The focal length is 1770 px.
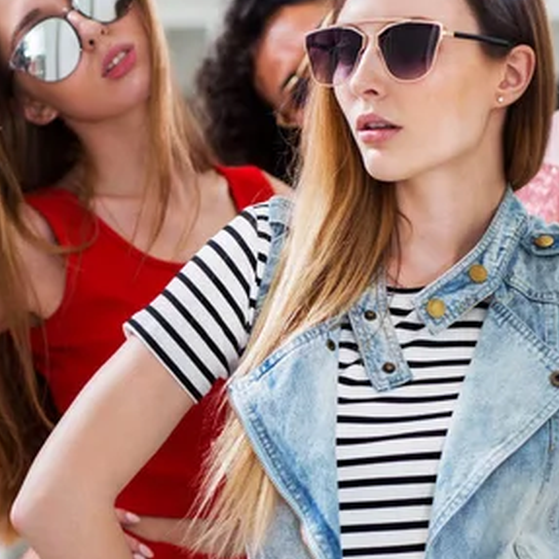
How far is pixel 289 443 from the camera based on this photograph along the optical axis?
1.53 m

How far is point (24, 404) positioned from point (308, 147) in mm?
522

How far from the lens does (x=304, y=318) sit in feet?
5.20

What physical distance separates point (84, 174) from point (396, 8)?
23.3 inches

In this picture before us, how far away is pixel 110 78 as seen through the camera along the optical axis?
6.54ft

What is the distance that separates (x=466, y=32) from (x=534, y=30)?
9 centimetres

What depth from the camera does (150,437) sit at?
5.35 feet

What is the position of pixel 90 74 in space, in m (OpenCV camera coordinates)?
(-0.21, -0.23, 1.98)

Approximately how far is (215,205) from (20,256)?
0.25 meters

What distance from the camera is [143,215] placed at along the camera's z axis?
206cm

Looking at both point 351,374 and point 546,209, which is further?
point 546,209

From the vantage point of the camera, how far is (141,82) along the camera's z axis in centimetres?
203

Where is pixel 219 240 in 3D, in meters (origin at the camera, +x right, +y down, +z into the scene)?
(-0.06, -0.04, 1.65)

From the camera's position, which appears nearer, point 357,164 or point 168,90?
point 357,164

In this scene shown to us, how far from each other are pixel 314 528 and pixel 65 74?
699 millimetres

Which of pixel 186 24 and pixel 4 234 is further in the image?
pixel 186 24

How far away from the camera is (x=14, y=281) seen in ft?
6.40

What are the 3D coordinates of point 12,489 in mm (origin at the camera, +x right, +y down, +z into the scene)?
(-308, 242, 2020)

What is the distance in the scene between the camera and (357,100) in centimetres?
162

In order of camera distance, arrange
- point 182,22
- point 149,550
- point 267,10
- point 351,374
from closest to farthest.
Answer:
point 351,374
point 149,550
point 267,10
point 182,22

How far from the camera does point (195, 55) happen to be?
6508mm

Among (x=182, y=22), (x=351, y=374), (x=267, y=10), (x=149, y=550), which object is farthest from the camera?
(x=182, y=22)

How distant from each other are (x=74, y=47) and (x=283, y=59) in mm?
573
